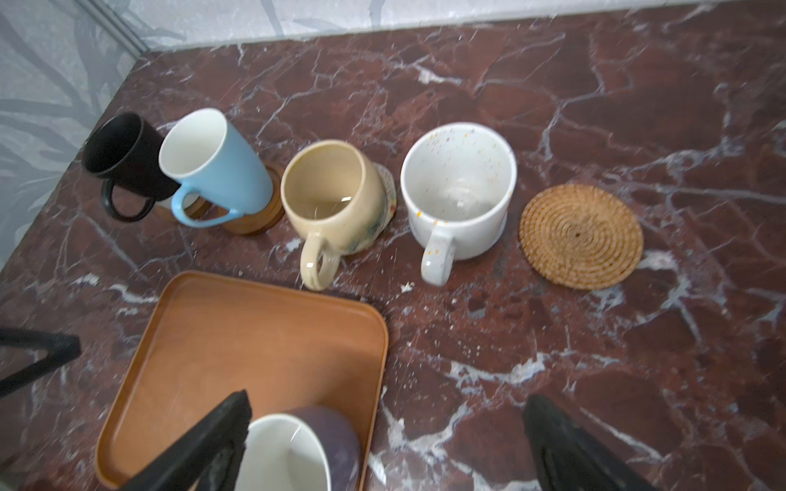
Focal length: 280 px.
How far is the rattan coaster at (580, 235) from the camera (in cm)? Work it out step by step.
Real size: about 10.8 cm
Edge pixels: (574, 289), (587, 184)
Size in the image = sqrt((587 - 574)^2 + (289 - 184)^2) = 106 px
Depth = focal length * real size / size in the image = 280 * 10.8 / 106 = 28.5 cm
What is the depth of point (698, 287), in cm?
24.3
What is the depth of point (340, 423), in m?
0.243
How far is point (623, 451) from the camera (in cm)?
21.8
